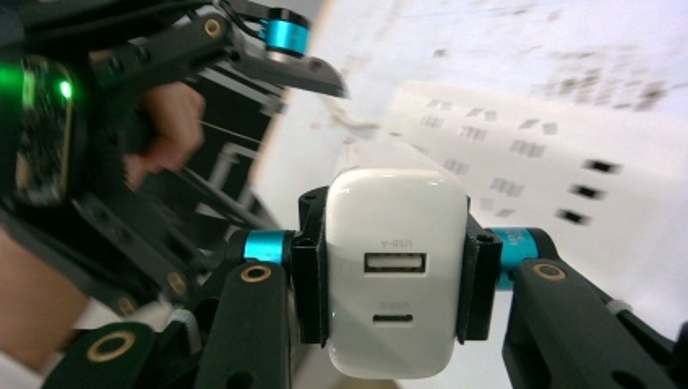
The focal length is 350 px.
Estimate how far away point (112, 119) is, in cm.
13.7
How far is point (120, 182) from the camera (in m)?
0.138
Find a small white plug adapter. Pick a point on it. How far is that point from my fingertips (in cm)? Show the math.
Where the fingertips would meet: pixel (371, 214), depth ≈ 11.2 cm
Small white plug adapter: pixel (395, 208), depth ≈ 7.7 cm
Forward = object depth - fingertip depth = 7.7 - 11.2 = -3.5 cm
Right of the fingertips ≈ 0.2 cm
Down from the fingertips ≈ -0.3 cm
Straight-line distance = √(forward² + right² + down²) = √((-3.5)² + 0.2² + (-0.3)²) = 3.5 cm
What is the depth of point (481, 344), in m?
0.219
